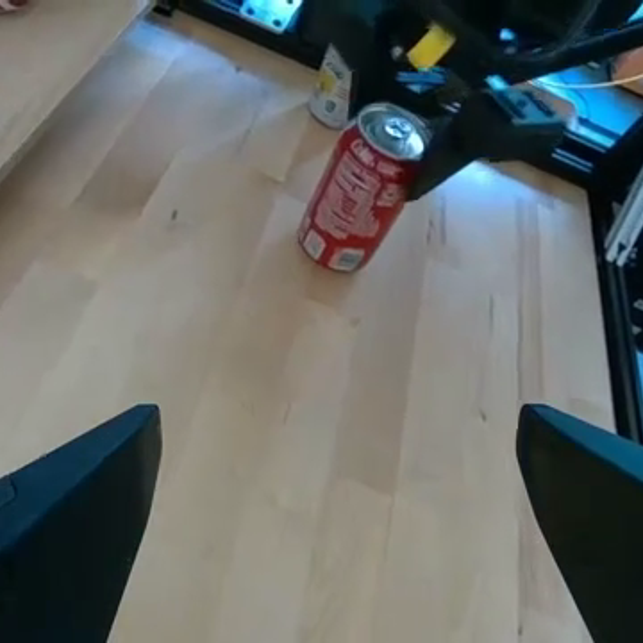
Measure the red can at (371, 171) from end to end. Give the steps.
Physical size ≈ 12.7 cm
Opposite edges: (327, 267), (401, 109)
Apparent size = √((401 − 327)² + (267 − 109)²) = 174 px
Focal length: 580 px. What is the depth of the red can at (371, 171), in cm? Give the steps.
Depth = focal length × physical size ÷ apparent size = 580 × 12.7 ÷ 174 = 42.3 cm
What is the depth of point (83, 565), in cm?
7.6
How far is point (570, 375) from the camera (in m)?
0.486
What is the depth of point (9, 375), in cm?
34.6
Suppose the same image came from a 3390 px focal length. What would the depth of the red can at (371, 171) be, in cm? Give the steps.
Depth = focal length × physical size ÷ apparent size = 3390 × 12.7 ÷ 174 = 247.4 cm
